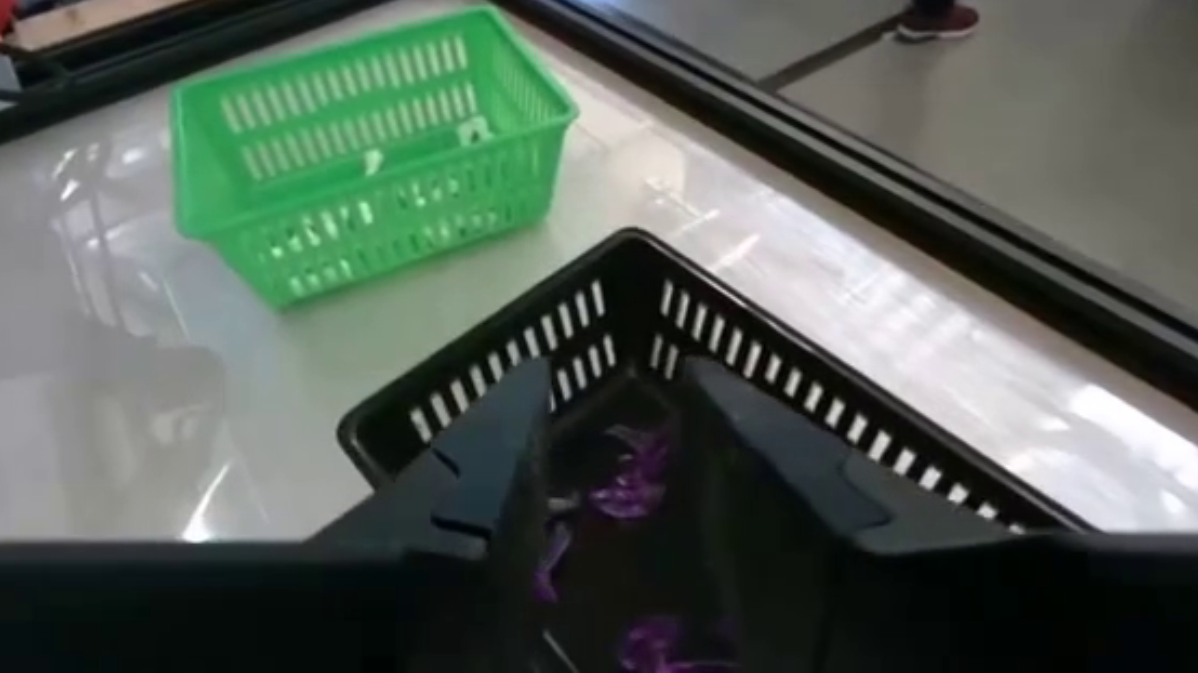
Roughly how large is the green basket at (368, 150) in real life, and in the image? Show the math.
True size ≈ 15.1 cm
Edge pixels: (175, 209), (574, 105)
Apparent size = √((574 - 175)² + (209 - 105)²) = 412 px
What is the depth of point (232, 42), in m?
0.442
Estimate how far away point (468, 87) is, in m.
0.359
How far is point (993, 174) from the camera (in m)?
1.564
